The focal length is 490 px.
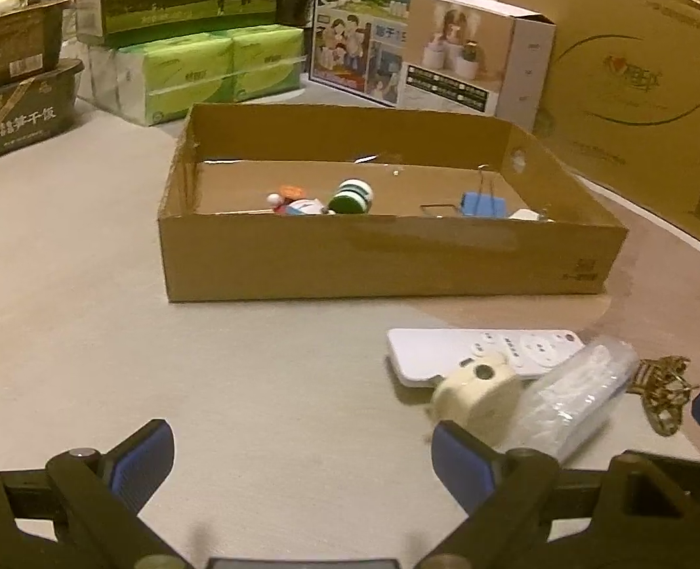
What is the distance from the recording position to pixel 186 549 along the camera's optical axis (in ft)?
0.581

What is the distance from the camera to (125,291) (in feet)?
0.977

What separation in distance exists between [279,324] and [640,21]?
0.518m

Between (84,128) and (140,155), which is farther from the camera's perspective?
(84,128)

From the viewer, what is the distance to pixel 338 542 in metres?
0.191

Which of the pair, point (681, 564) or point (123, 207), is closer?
point (681, 564)

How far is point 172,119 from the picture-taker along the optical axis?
0.541 metres

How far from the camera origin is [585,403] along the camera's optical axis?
201mm

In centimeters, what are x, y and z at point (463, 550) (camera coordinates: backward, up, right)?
(-6.4, -3.9, 1.8)

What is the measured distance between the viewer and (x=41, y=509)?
2.95 inches

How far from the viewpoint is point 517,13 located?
1.422 feet

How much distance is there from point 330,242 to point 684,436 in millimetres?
268

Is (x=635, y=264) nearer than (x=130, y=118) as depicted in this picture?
Yes

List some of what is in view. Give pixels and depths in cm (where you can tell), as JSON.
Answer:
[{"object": "cream round gadget", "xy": [478, 392], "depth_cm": 21.0}, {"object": "white plug", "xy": [531, 216]}, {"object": "big cardboard box", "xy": [664, 90], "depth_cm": 44.6}, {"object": "white box", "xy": [475, 59], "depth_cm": 46.5}, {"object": "blue binder clip", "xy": [483, 203], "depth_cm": 42.0}, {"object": "clear plastic packet", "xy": [580, 395]}]

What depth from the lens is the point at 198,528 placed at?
0.611ft

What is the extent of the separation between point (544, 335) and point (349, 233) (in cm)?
14.2

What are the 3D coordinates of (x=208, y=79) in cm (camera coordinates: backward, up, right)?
(-54.8, 25.5, -16.8)

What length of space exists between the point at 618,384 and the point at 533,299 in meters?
0.136
